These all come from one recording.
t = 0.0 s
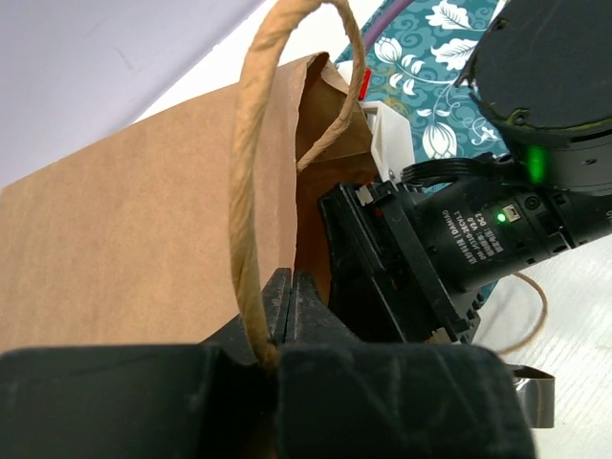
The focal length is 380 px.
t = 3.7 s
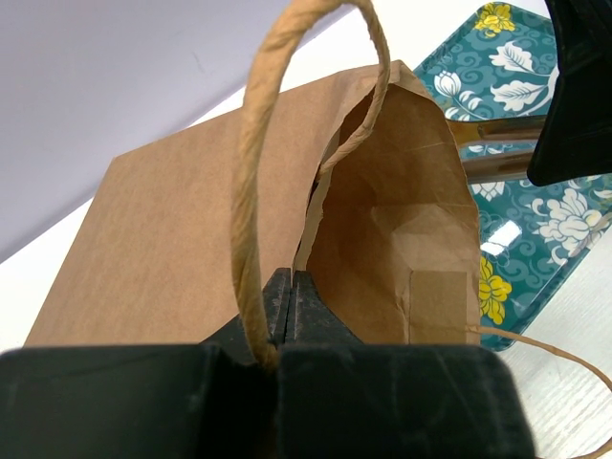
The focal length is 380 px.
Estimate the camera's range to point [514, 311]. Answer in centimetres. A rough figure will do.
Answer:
34 cm
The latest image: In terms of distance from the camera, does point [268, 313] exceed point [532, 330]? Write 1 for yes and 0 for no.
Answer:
0
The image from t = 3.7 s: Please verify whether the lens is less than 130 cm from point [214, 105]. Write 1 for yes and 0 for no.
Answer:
1
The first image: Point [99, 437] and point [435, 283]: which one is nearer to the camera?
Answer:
Point [99, 437]
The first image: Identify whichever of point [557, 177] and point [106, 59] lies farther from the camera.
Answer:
Point [106, 59]
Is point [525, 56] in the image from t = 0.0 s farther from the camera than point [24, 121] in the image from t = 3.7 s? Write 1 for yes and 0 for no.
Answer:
0
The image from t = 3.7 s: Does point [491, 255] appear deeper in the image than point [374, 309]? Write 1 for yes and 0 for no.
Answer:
1
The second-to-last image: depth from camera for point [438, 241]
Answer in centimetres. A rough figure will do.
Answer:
18 cm
